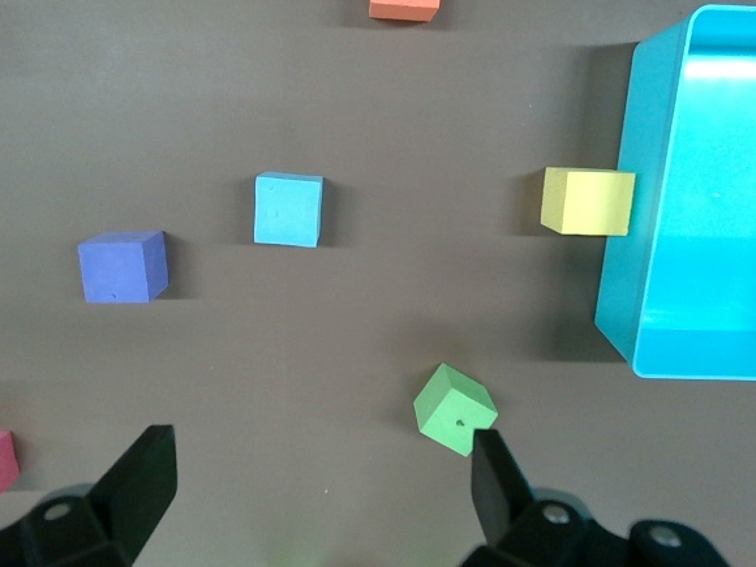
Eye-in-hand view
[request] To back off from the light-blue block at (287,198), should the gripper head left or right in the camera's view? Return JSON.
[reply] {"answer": "right"}
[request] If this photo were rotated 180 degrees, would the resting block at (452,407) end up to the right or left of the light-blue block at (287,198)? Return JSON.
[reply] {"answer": "left"}
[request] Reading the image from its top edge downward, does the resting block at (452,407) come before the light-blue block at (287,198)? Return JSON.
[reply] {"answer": "no"}
